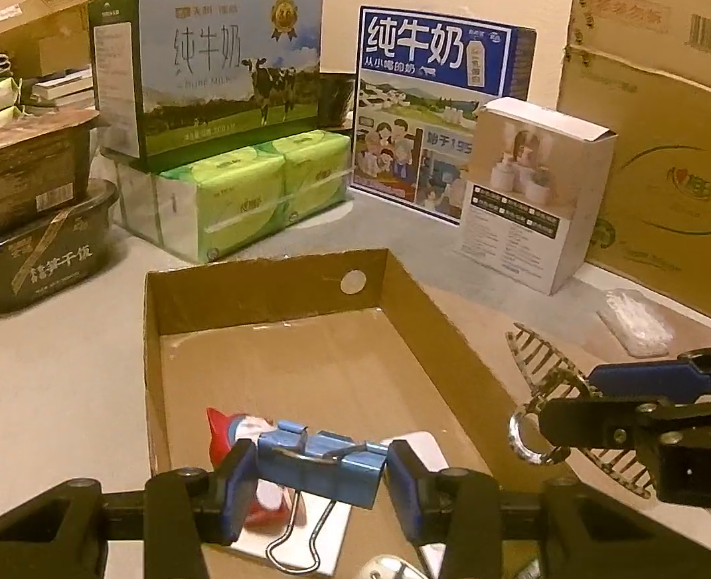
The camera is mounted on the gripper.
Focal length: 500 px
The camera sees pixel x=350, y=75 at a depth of 68.1 cm.
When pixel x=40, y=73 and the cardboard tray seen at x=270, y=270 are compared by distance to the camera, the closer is the cardboard tray seen at x=270, y=270.
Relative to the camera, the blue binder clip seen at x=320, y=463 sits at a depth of 13.7 cm.
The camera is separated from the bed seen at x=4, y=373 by 34.2 cm.
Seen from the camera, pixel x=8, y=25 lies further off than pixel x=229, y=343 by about 51.6 cm.
